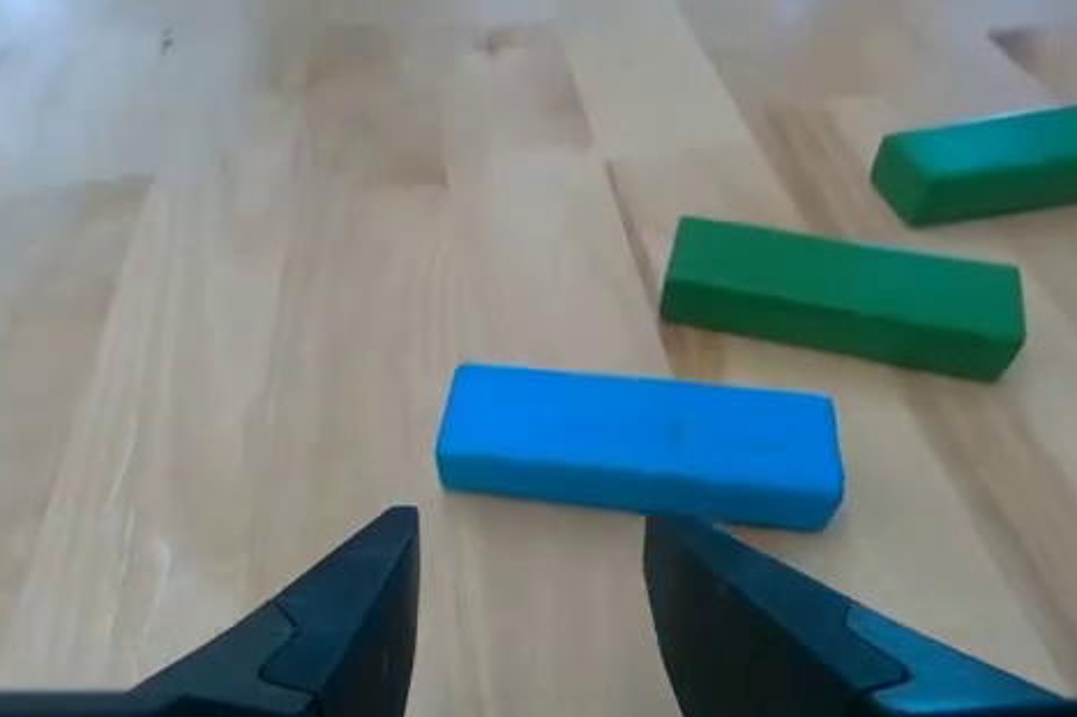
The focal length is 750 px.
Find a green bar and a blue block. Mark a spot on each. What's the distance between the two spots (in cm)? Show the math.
Green bar: at (898, 307), depth ≈ 16.1 cm
Blue block: at (646, 446), depth ≈ 14.3 cm
Difference in the image plane ≈ 6.6 cm
Depth difference = 16.1 − 14.3 = 1.8 cm
Total distance = √(difference in the image plane² + depth difference²) = √(6.6² + 1.8²) = 6.8 cm
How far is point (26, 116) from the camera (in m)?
0.27
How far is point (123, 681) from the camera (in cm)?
13.6
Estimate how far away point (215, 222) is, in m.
0.22
